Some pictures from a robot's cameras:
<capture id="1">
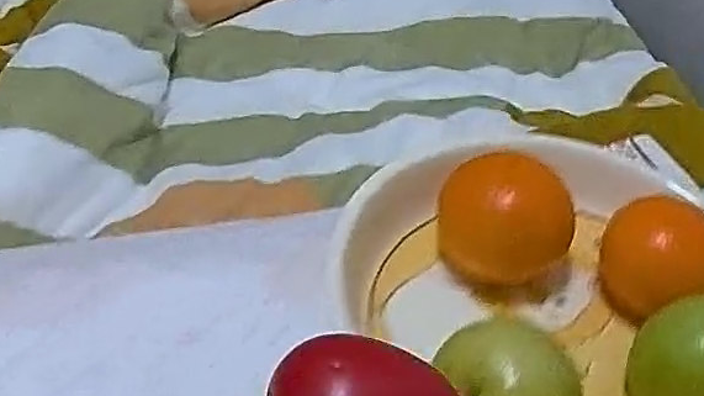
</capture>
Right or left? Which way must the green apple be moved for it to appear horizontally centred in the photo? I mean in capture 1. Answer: left
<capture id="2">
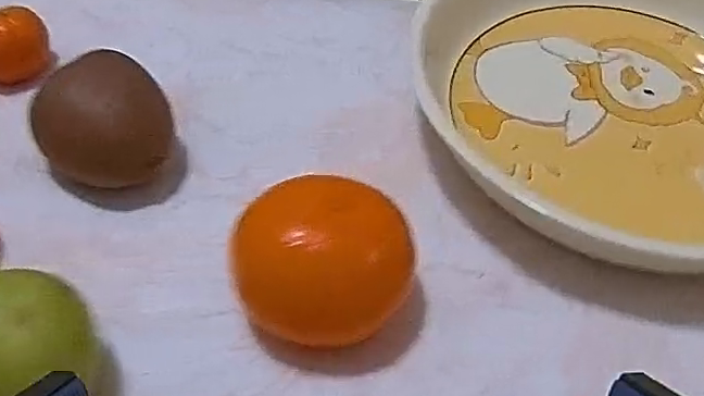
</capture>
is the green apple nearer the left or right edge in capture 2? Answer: left
